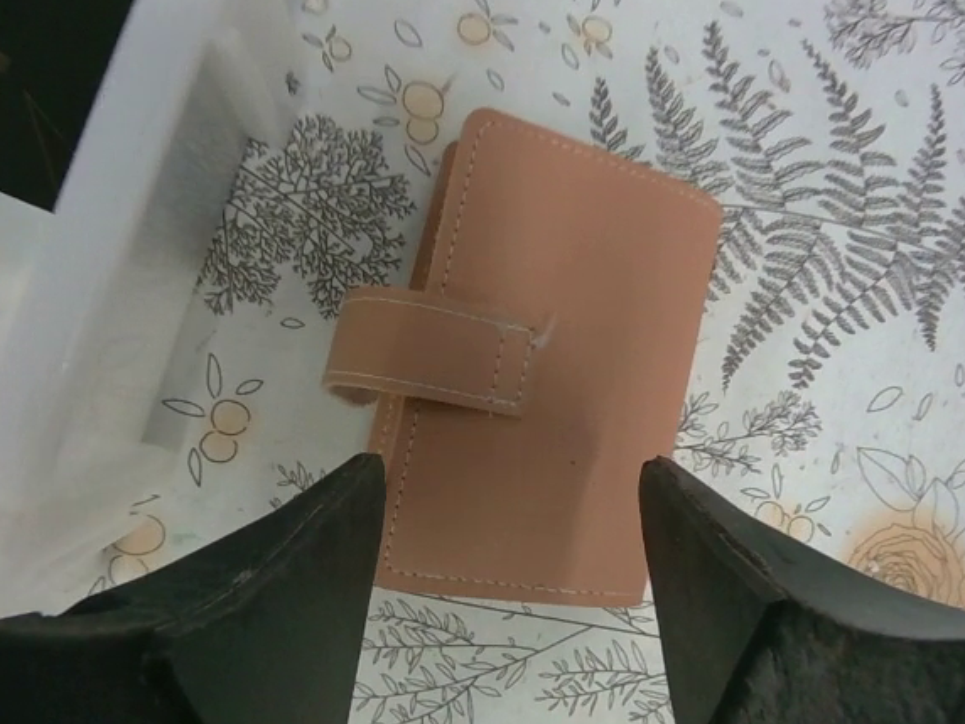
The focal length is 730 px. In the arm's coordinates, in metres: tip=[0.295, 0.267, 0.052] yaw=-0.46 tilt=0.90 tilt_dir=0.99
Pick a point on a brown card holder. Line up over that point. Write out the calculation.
Brown card holder: at (520, 356)
Going straight down, the gripper lands at: (502, 469)
Error right in the image ≈ 0.003 m
Error up in the image ≈ 0.025 m
Image right, in the arm's axes = (cos(yaw), sin(yaw)) = (cos(-0.46), sin(-0.46)) = (0.896, -0.444)
Image up, in the arm's axes = (-sin(yaw), cos(yaw)) = (0.444, 0.896)
Move = error right × image right + error up × image up = 0.003 × (0.896, -0.444) + 0.025 × (0.444, 0.896) = (0.014, 0.021) m
Target = tip + move = (0.295, 0.267) + (0.014, 0.021) = (0.309, 0.288) m
Length of the move = √(0.014² + 0.021²) = 0.025 m
Lined up before moving (within 0.02 m)? 0.025 ≥ 0.02, so no
